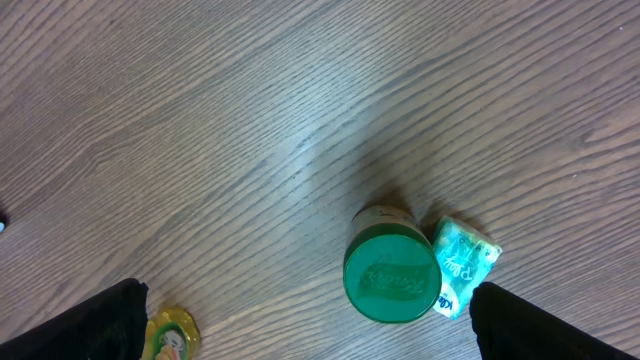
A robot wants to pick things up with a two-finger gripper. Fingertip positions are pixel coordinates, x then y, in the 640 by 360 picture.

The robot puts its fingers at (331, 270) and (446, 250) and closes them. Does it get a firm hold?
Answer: Yes

